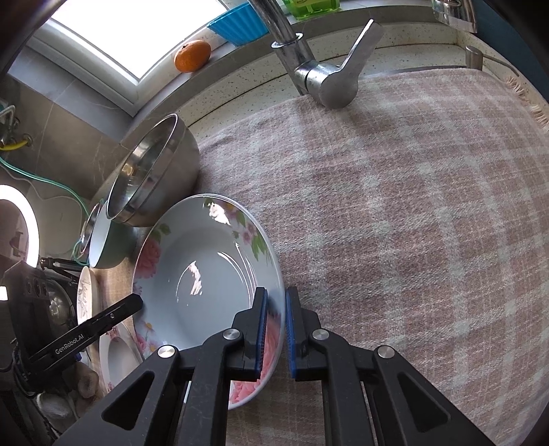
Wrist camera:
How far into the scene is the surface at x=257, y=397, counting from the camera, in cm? 13.3 cm
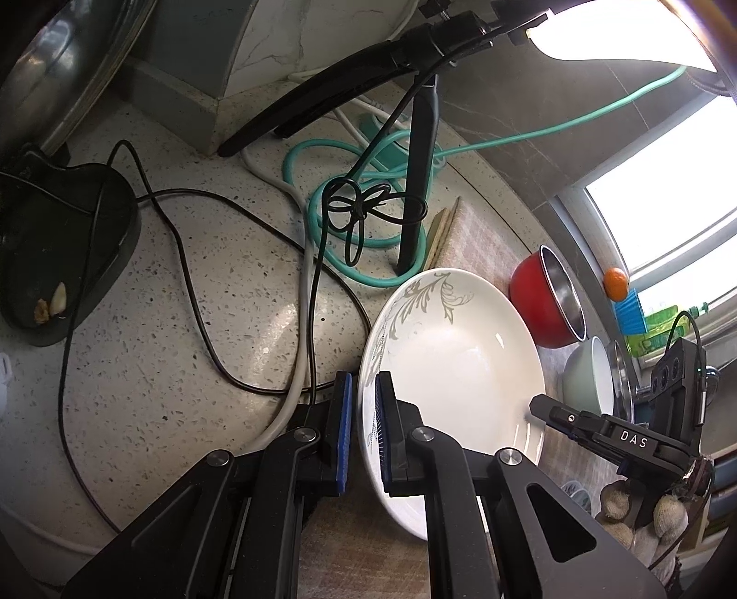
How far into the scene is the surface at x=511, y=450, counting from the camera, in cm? 6.6 cm
